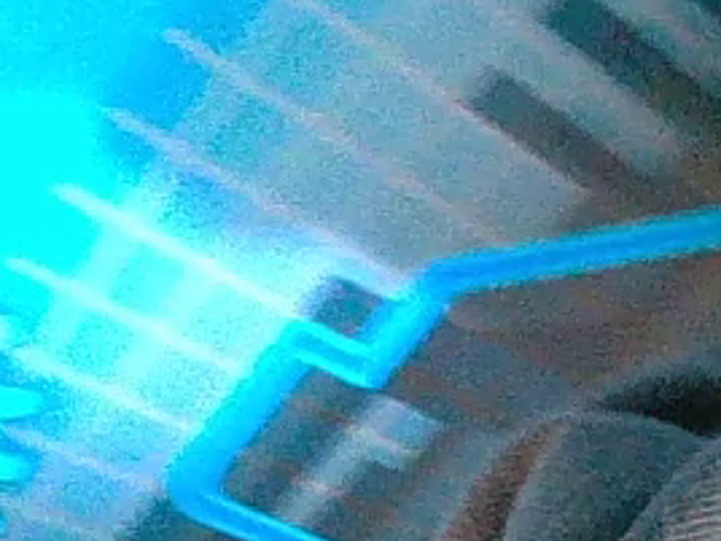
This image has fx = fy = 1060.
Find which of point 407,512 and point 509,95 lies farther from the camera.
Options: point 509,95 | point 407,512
point 407,512
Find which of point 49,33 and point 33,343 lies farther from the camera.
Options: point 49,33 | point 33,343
point 33,343
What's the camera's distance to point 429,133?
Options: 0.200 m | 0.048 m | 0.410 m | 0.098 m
0.410 m
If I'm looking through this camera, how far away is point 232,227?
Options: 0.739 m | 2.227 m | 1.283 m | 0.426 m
0.426 m
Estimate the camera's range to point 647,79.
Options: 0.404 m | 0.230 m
0.404 m
